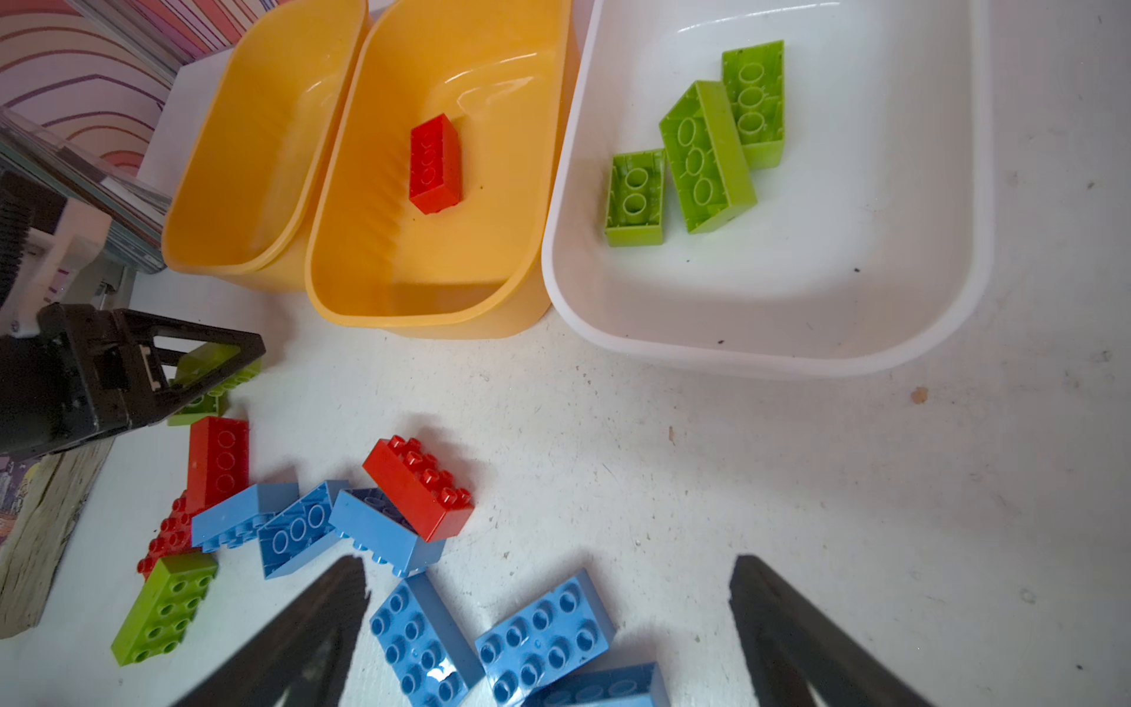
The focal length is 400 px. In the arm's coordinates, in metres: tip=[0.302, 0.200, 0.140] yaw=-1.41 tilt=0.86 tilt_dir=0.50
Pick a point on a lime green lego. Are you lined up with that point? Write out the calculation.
Lime green lego: at (697, 126)
Where the gripper would land if it went straight down: (628, 531)
Offset right in the image ≈ 0.058 m
Offset up in the image ≈ 0.187 m
Image right, in the arm's axes = (cos(yaw), sin(yaw)) = (cos(-1.41), sin(-1.41)) = (0.160, -0.987)
Image up, in the arm's axes = (-sin(yaw), cos(yaw)) = (0.987, 0.160)
Move = offset right · image right + offset up · image up = 0.058 · (0.160, -0.987) + 0.187 · (0.987, 0.160) = (0.194, -0.027) m
Goal = tip + move = (0.302, 0.200) + (0.194, -0.027) = (0.496, 0.173) m
Distance to move = √(0.194² + (-0.027)²) = 0.196 m
Lined up (within 0.02 m)? 0.196 ≥ 0.02, so no
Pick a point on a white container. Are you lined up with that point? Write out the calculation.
White container: at (751, 298)
Where the gripper would land if it went straight down: (628, 531)
Offset right in the image ≈ 0.076 m
Offset up in the image ≈ 0.110 m
Image right, in the arm's axes = (cos(yaw), sin(yaw)) = (cos(-1.41), sin(-1.41)) = (0.160, -0.987)
Image up, in the arm's axes = (-sin(yaw), cos(yaw)) = (0.987, 0.160)
Move = offset right · image right + offset up · image up = 0.076 · (0.160, -0.987) + 0.110 · (0.987, 0.160) = (0.121, -0.057) m
Goal = tip + move = (0.302, 0.200) + (0.121, -0.057) = (0.423, 0.143) m
Distance to move = √(0.121² + (-0.057)²) = 0.134 m
Lined up (within 0.02 m)? 0.134 ≥ 0.02, so no
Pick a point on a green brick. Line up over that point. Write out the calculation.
Green brick: at (756, 65)
Where the gripper would land if it went straight down: (628, 531)
Offset right in the image ≈ 0.095 m
Offset up in the image ≈ 0.231 m
Image right, in the arm's axes = (cos(yaw), sin(yaw)) = (cos(-1.41), sin(-1.41)) = (0.160, -0.987)
Image up, in the arm's axes = (-sin(yaw), cos(yaw)) = (0.987, 0.160)
Move = offset right · image right + offset up · image up = 0.095 · (0.160, -0.987) + 0.231 · (0.987, 0.160) = (0.243, -0.057) m
Goal = tip + move = (0.302, 0.200) + (0.243, -0.057) = (0.545, 0.143) m
Distance to move = √(0.243² + (-0.057)²) = 0.250 m
Lined up before the move (within 0.02 m)? 0.250 ≥ 0.02, so no
